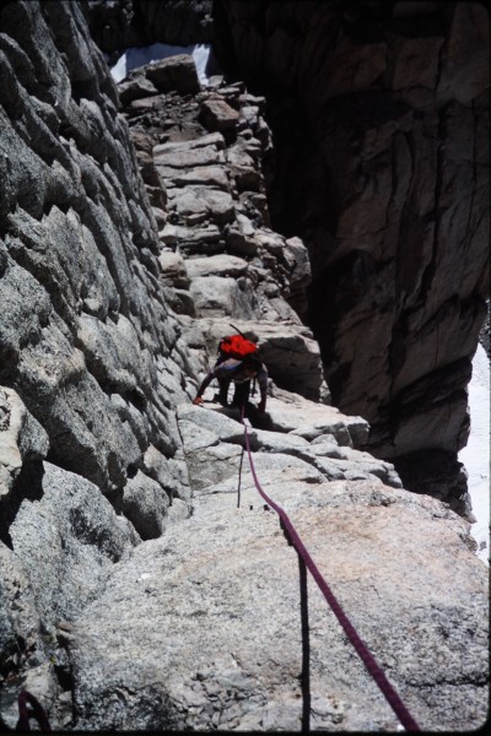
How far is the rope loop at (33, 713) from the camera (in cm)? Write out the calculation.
Edge pixels: (25, 690), (25, 732)
True size ≈ 18.3 cm
Size in pixels = 732 - 690 = 42 px
Focal length ≈ 520 px
Depth = focal length · true size / size in pixels = 520 · 18.3 / 42 = 226.6 cm
